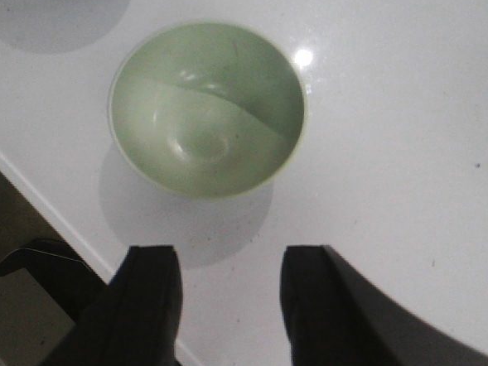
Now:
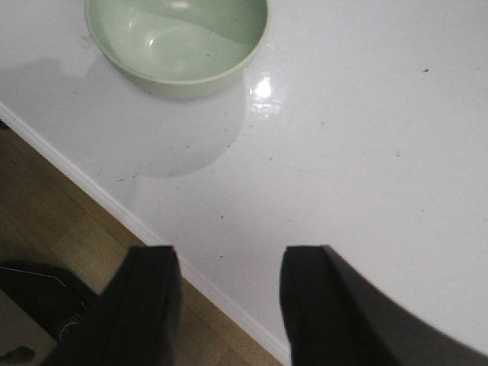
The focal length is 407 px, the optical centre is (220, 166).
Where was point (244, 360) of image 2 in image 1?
hidden
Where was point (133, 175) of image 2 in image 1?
hidden
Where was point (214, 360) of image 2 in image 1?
hidden
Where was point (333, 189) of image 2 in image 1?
hidden
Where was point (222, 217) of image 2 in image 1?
[237, 322]
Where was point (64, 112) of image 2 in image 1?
[85, 191]
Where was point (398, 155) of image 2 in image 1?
[433, 265]
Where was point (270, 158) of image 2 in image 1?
hidden
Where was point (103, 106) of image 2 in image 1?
[124, 187]
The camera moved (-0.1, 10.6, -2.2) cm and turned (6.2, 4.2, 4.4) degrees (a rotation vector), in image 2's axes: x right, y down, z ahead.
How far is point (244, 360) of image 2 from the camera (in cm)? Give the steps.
Same point in image 1: hidden, so can't triangulate
Depth: about 94.7 cm
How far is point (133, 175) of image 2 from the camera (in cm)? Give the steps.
Same point in image 1: hidden, so can't triangulate
Depth: about 31.4 cm
